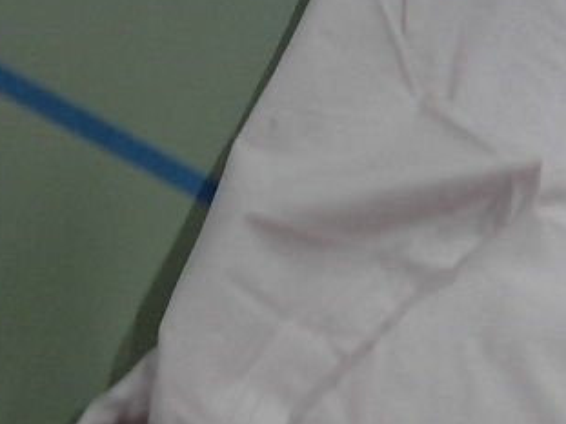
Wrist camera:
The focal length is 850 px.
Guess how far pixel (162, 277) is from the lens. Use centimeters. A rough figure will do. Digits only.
30

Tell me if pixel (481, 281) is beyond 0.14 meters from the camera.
yes

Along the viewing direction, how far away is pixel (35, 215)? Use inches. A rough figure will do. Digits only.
11

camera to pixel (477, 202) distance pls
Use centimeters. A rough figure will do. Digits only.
35

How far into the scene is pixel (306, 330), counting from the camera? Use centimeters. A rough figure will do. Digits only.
31

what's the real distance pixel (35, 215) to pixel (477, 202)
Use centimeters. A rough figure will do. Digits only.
18

